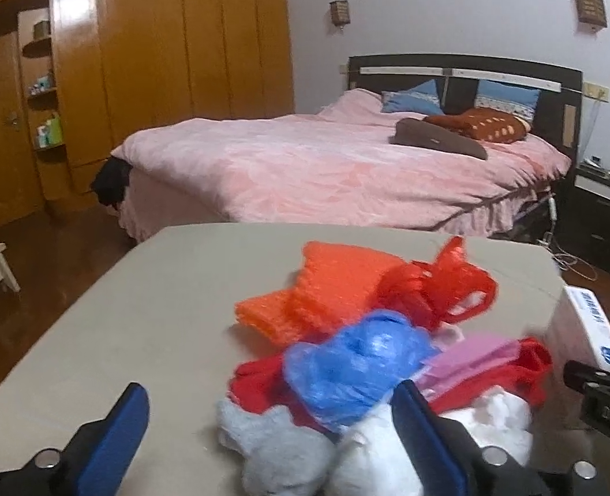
the spot at x=275, y=459 depth value:
13.1 cm
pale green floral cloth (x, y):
not found
the blue plastic bag camera distance:
17.9 cm
depth reading for the beige table @ x=155, y=311:
30.9 cm
the scale @ x=170, y=9 distance from viewpoint:
no scale in view
pixel of the white wad:
x=371, y=484
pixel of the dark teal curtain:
not found
